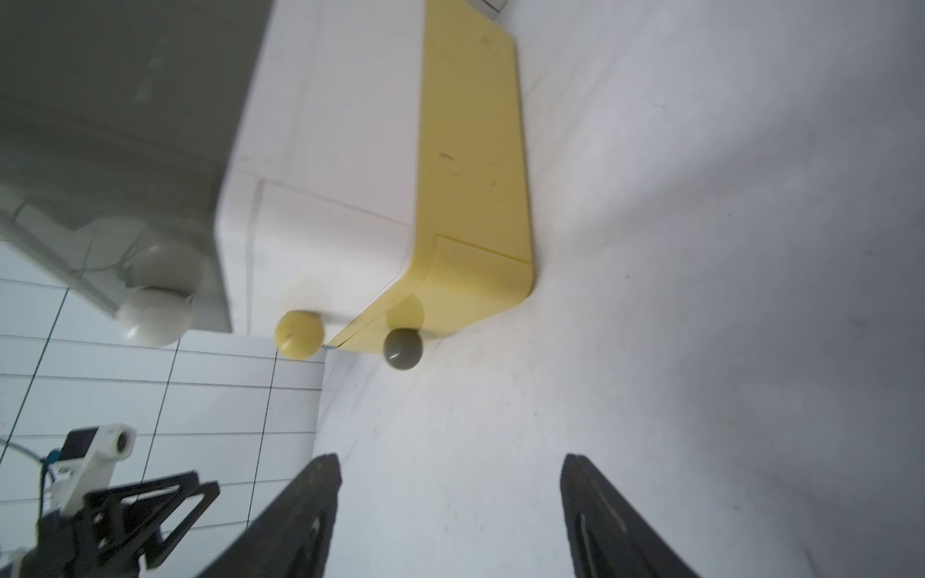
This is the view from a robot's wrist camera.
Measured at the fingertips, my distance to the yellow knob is 13 centimeters.
